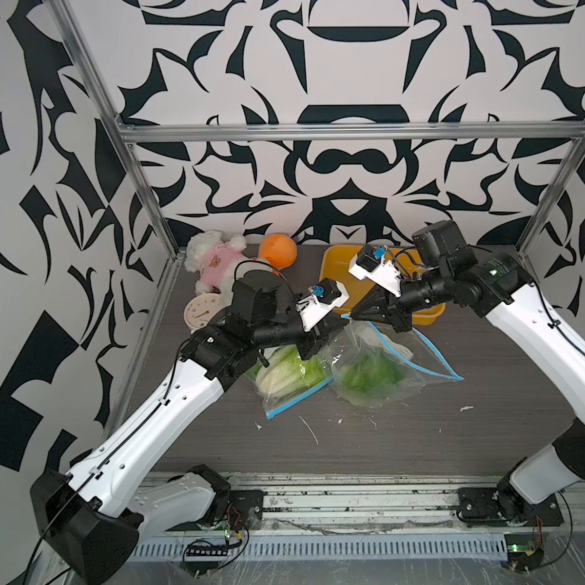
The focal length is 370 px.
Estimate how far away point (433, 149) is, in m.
1.014
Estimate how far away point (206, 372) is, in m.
0.479
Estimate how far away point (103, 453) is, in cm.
41.1
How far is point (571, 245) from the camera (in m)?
1.051
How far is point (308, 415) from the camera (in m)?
0.875
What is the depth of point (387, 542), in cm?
71.8
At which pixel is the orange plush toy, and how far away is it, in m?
(279, 250), 1.122 m
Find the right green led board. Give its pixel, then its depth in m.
(522, 549), 0.712 m
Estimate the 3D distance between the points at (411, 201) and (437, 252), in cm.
64.6
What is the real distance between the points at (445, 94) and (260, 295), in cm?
72.1
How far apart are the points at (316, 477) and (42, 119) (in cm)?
91.8
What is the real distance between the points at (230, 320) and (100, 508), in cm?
25.6
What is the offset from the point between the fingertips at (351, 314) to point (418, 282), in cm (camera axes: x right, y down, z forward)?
10.2, -5.6, -7.9
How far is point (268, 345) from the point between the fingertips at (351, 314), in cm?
16.3
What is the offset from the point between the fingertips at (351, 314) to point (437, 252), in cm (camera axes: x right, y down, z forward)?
12.2, -10.1, -11.1
